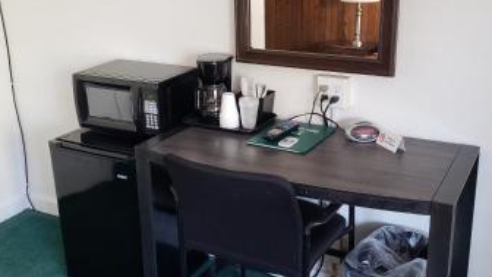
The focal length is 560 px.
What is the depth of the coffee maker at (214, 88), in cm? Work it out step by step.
Edge pixels: (214, 52), (211, 120)
True size ≈ 25.6 cm
Apparent size = √((214 - 211)² + (120 - 52)²) = 68 px
Distance from the camera = focal length · true size / apparent size = 560 · 25.6 / 68 = 210.8 cm
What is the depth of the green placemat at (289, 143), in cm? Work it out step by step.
Edge pixels: (247, 143), (335, 129)
True size ≈ 30.5 cm
Apparent size = √((335 - 247)² + (143 - 129)²) = 89 px
Distance from the camera = focal length · true size / apparent size = 560 · 30.5 / 89 = 191.9 cm
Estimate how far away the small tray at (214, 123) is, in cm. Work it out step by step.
Edge pixels: (183, 123), (274, 121)
True size ≈ 34.1 cm
Apparent size = √((274 - 183)² + (123 - 121)²) = 91 px
Distance from the camera = focal length · true size / apparent size = 560 · 34.1 / 91 = 209.8 cm
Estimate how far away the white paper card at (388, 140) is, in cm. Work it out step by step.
Edge pixels: (375, 139), (405, 148)
True size ≈ 10.2 cm
Apparent size = √((405 - 375)² + (148 - 139)²) = 31 px
Distance from the camera = focal length · true size / apparent size = 560 · 10.2 / 31 = 184.3 cm
